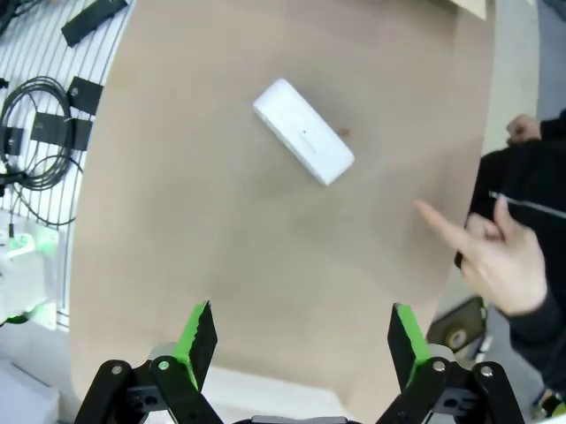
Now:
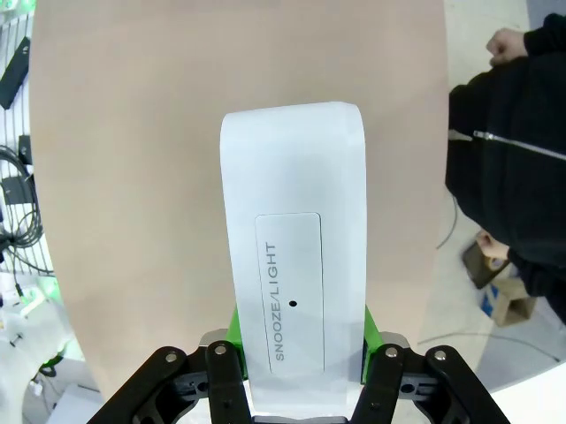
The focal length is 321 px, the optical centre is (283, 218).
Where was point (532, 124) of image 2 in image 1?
[541, 189]
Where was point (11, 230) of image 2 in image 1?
[25, 168]
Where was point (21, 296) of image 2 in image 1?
[11, 238]
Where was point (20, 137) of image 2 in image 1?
[75, 77]
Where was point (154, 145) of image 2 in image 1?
[237, 120]
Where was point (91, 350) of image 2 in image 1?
[82, 311]
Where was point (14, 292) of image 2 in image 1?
[3, 232]
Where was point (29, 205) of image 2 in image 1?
[57, 147]
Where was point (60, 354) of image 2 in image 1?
[26, 315]
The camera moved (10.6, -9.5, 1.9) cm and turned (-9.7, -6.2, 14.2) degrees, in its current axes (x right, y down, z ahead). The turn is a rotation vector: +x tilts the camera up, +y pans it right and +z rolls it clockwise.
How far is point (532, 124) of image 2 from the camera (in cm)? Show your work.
Match in image 1: (541, 189)
Lens distortion: too large to triangulate
Estimated depth ≈ 32.5 cm
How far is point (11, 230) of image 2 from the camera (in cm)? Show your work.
Match in image 1: (25, 168)
Lens distortion: too large to triangulate
Estimated depth ≈ 54.5 cm
